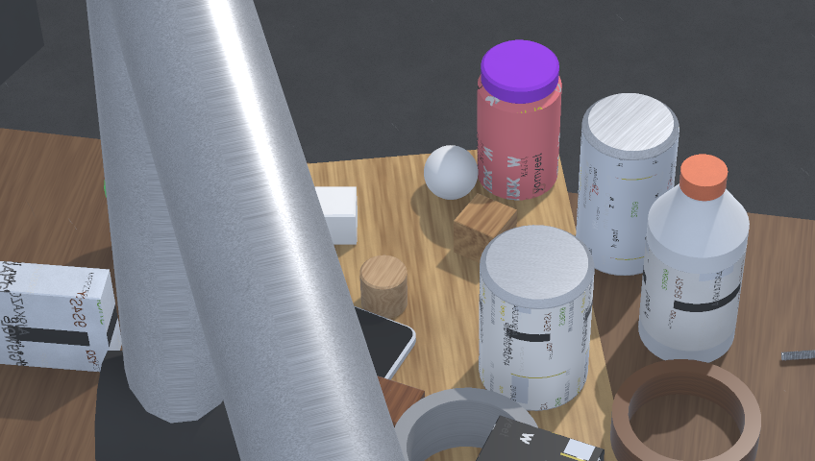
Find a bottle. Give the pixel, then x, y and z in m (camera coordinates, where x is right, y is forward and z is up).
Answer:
(693, 265), at (0.186, 1.382, -0.023)

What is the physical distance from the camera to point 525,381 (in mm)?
1401

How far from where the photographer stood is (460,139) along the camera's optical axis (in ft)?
9.43

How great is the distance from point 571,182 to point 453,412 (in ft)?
4.77

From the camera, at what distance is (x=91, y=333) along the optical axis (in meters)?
1.43

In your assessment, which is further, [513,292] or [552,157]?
[552,157]

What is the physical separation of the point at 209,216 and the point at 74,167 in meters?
0.66

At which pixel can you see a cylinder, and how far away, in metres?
(383, 286), 1.463 metres

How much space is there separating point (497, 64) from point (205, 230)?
1.886 ft

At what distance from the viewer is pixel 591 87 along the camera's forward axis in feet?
9.65

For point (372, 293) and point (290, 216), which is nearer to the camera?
point (290, 216)

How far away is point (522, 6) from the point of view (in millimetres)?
3067

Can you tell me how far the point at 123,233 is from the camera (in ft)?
3.87

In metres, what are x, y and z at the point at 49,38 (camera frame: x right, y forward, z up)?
(-0.511, 3.036, 0.273)

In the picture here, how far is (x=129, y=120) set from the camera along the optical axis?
1.13m

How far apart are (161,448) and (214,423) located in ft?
0.11

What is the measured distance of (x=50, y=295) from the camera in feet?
4.61

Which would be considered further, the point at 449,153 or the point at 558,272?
the point at 449,153

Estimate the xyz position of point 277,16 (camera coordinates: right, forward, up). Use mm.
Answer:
(-187, 3061, 307)
